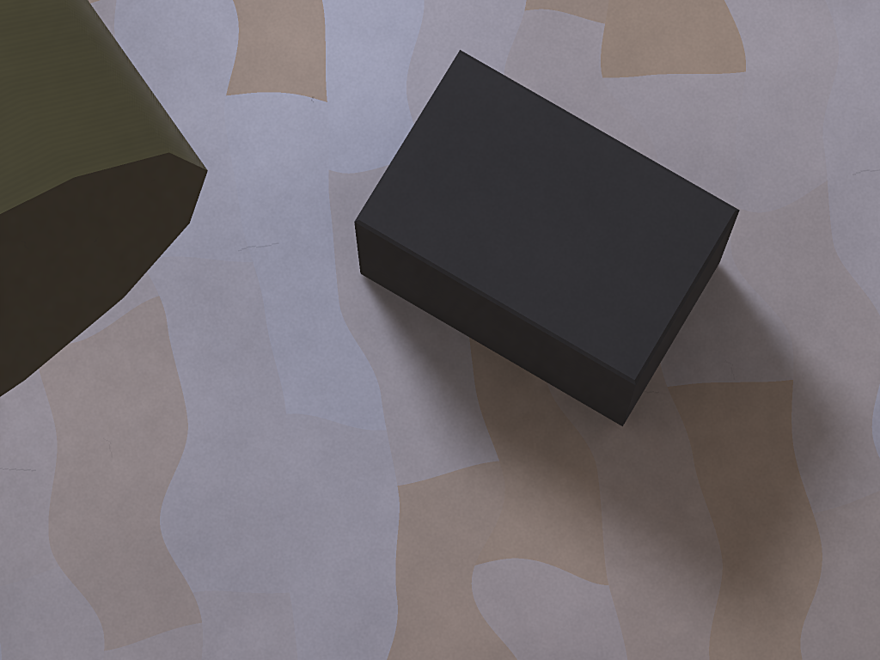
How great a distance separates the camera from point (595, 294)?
0.77m

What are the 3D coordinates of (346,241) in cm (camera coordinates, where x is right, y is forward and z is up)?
(-2.3, 83.0, 2.2)

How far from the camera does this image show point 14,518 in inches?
32.16

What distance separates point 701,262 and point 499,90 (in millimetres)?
61

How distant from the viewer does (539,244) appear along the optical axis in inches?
30.29

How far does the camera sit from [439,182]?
77.2 centimetres

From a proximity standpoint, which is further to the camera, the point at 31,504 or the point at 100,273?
the point at 31,504

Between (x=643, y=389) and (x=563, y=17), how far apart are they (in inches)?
3.86

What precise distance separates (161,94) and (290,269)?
5.5 centimetres

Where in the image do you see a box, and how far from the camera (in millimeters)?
[541,237], 770 millimeters

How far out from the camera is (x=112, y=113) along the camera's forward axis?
389 millimetres

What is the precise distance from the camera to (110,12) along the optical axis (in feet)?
2.76

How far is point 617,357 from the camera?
30.09 inches

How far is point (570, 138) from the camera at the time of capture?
0.77 meters

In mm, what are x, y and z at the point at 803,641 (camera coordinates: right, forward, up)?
(88, 811, -75)

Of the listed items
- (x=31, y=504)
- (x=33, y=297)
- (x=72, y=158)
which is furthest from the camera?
(x=31, y=504)

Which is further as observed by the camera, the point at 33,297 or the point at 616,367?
the point at 616,367

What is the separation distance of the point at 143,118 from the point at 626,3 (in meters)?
0.46
